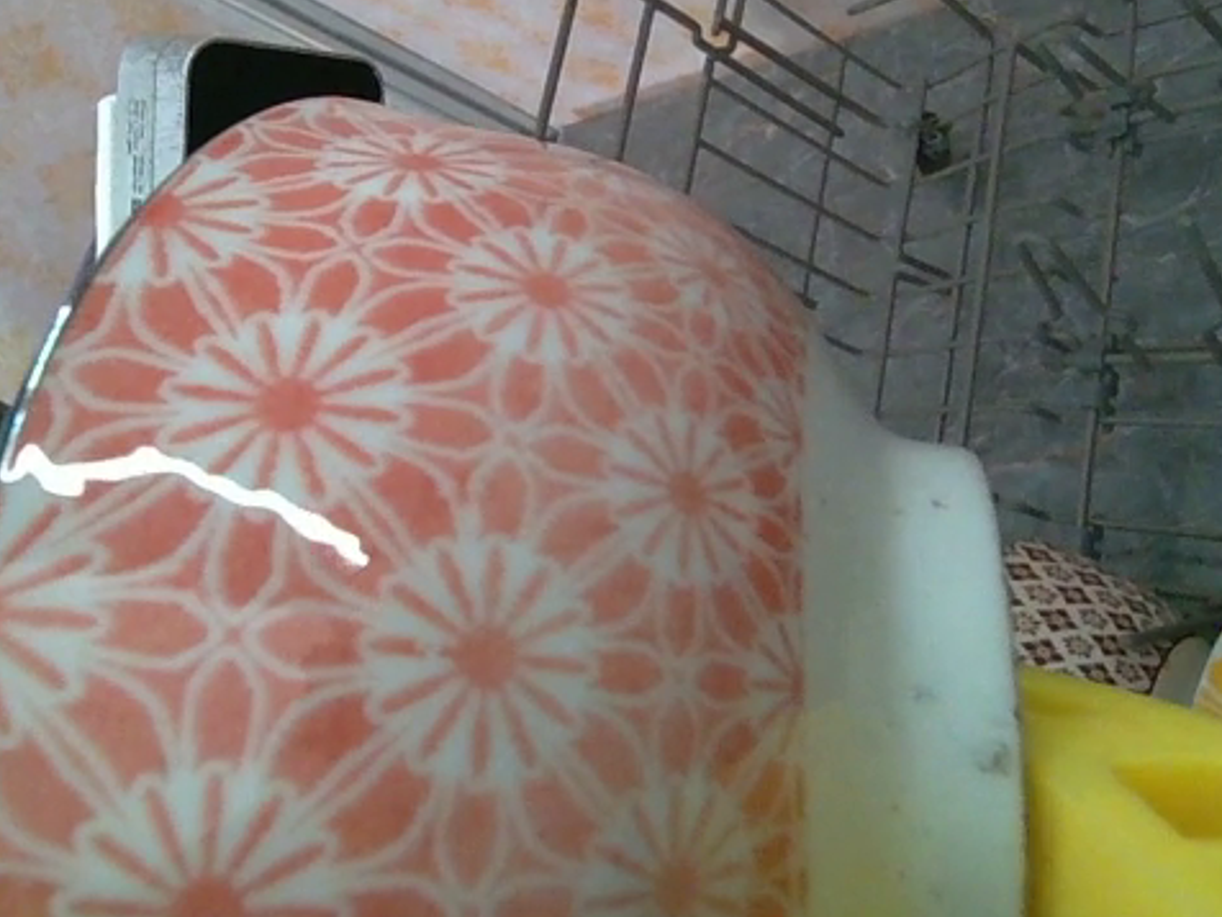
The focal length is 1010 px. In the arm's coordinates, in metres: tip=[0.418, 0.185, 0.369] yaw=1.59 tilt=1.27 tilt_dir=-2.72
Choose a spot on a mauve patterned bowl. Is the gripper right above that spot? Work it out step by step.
Mauve patterned bowl: at (445, 571)
Spot straight below the gripper: right of the image
Error right in the image ≈ 0.028 m, ignoring height (the point only appears left of the landing spot because of the viewpoint)
Error up in the image ≈ -0.004 m
Image right, in the arm's axes = (cos(yaw), sin(yaw)) = (cos(1.59), sin(1.59)) = (-0.019, 1.000)
Image up, in the arm's axes = (-sin(yaw), cos(yaw)) = (-1.000, -0.019)
Move = error right × image right + error up × image up = 0.028 × (-0.019, 1.000) + (-0.004) × (-1.000, -0.019) = (0.003, 0.028) m
New position = tip + move = (0.418, 0.185) + (0.003, 0.028) = (0.421, 0.213) m
Distance to move = √(0.003² + 0.028²) = 0.028 m
Lined up (within 0.02 m)? 0.028 ≥ 0.02, so no
